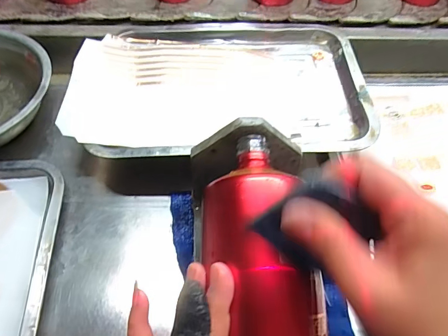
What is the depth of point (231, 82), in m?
0.402
